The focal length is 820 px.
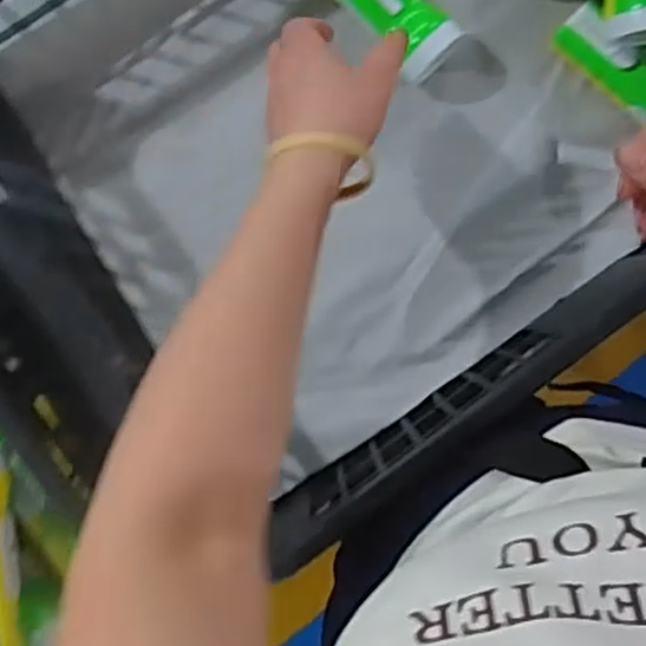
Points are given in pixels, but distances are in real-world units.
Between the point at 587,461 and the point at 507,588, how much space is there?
18.6 centimetres

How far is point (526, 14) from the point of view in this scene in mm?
617

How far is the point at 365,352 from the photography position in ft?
2.02

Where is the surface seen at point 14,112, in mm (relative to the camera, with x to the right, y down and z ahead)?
(-233, -159, 616)

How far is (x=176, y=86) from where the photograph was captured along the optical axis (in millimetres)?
617

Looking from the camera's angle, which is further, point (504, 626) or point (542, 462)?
point (542, 462)

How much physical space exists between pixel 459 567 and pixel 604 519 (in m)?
0.04

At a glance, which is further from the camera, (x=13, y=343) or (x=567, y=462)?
(x=13, y=343)

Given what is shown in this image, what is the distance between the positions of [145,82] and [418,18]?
21.1 centimetres

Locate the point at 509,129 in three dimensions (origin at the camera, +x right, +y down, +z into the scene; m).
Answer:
(0.146, -0.152, 0.626)

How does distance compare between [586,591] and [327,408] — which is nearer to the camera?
[586,591]

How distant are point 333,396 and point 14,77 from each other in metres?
0.34

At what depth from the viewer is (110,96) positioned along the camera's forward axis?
61.3cm

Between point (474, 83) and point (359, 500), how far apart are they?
0.34 m

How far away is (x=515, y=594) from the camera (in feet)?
0.74

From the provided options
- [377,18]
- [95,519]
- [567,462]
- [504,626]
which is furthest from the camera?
[377,18]

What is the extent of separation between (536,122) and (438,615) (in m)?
0.47

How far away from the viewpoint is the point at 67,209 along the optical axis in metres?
0.61

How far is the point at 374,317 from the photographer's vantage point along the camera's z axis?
619 millimetres

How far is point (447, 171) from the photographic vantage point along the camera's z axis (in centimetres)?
62.2

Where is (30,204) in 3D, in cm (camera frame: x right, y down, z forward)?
(-21.3, -8.7, 60.0)

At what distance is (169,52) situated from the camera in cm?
61.7

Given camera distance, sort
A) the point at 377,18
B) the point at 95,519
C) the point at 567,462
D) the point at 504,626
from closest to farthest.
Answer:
the point at 504,626 < the point at 95,519 < the point at 567,462 < the point at 377,18
